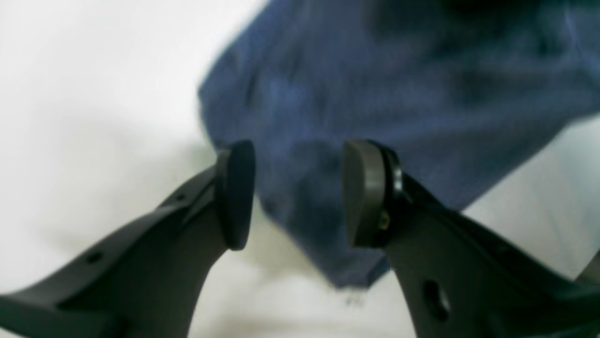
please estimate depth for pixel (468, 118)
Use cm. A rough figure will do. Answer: 17 cm
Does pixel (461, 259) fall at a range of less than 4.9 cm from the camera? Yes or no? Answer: no
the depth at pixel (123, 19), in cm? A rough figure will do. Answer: 18 cm
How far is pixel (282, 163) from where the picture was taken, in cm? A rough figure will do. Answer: 18 cm
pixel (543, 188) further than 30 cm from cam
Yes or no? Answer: no
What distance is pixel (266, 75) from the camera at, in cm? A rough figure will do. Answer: 17 cm
